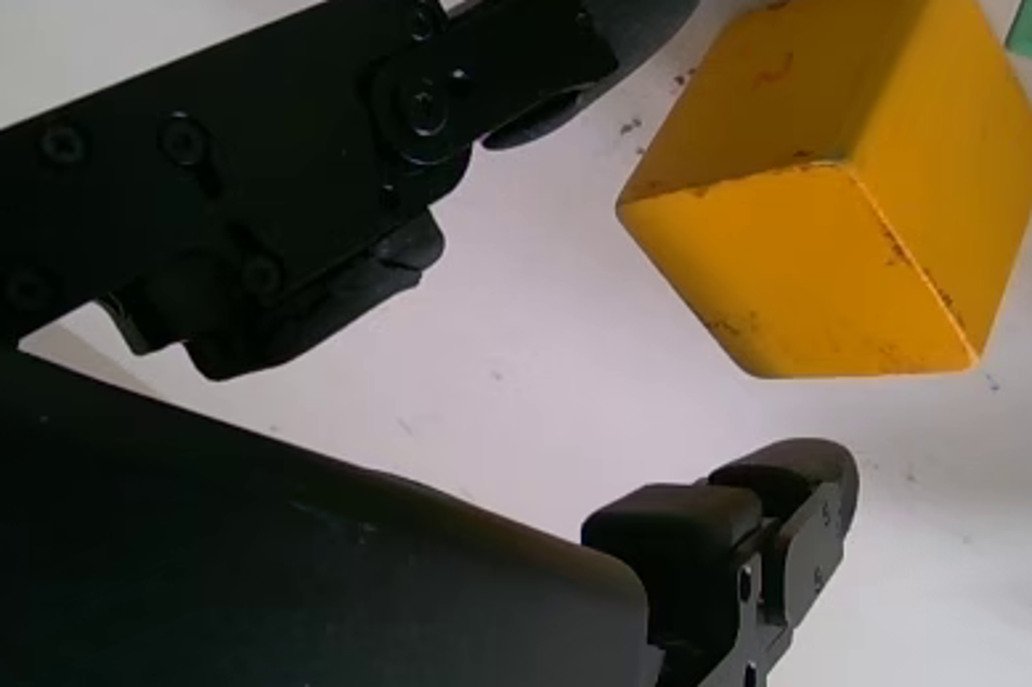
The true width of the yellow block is 68 mm.
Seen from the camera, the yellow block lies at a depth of 149 mm.
